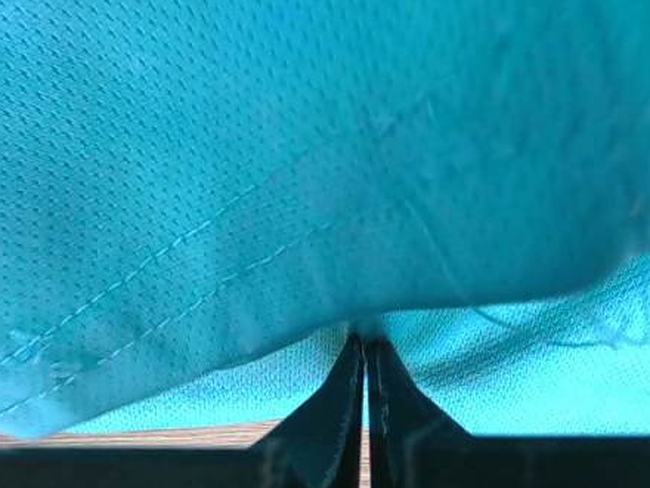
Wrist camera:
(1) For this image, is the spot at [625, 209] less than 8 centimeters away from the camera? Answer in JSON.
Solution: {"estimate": false}
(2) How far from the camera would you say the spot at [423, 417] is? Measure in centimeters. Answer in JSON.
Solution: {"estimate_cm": 9.4}
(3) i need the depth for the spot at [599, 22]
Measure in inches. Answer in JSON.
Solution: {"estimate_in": 3.8}
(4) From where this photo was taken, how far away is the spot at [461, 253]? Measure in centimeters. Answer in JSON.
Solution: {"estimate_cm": 11.7}
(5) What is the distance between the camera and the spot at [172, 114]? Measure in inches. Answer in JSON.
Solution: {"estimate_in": 4.1}
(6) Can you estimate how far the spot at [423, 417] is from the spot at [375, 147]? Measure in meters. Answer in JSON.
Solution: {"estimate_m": 0.049}
